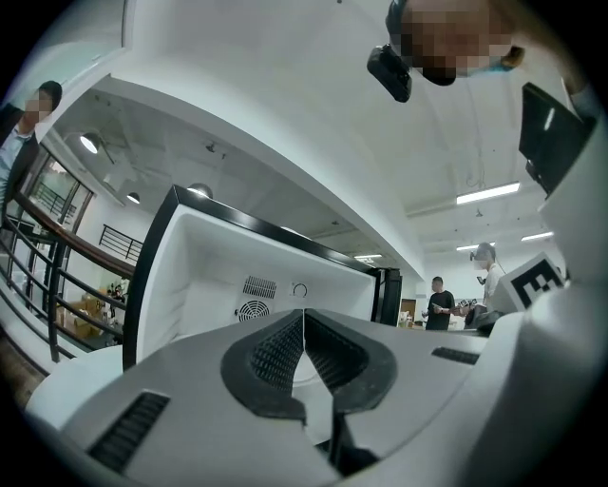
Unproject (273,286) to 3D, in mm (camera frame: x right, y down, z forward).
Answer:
(-79, 129, 380)

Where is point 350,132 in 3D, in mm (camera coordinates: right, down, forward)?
(779, -1733, 1947)

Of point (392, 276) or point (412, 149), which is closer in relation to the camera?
point (392, 276)

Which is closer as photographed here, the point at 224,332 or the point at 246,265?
the point at 224,332

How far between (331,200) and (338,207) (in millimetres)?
148

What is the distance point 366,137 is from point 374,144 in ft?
0.69

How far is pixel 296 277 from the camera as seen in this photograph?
416 mm

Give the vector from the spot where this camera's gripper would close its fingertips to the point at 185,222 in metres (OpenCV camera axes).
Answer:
(-0.154, -0.076, 0.042)

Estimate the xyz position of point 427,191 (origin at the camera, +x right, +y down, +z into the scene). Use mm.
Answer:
(2905, -1119, 2626)

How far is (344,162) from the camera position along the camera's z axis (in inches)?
65.80

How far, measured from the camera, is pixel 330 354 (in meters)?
0.07

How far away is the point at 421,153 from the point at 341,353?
3376 mm

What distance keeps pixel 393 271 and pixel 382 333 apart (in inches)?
9.86

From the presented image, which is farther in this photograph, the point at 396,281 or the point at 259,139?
the point at 259,139

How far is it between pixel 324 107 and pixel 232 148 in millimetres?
1614

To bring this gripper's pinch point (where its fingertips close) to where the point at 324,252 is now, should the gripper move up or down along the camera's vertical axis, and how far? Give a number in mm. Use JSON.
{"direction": "up", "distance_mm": 33}

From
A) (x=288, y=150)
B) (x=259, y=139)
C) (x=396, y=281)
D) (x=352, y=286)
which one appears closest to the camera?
(x=396, y=281)

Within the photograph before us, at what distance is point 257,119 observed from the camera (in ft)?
3.26

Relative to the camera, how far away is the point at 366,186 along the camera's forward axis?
6.345 feet

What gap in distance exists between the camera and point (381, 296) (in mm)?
267

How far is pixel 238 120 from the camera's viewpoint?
88.2cm

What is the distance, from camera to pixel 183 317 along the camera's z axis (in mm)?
250

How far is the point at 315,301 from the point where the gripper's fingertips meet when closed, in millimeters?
329

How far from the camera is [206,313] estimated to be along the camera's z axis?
0.940 ft

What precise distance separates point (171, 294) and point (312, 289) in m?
0.36

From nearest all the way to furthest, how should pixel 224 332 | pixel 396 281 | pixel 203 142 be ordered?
pixel 224 332 → pixel 396 281 → pixel 203 142

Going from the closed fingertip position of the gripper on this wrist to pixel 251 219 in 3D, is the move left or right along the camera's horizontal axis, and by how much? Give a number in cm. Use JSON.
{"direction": "left", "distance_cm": 7.5}
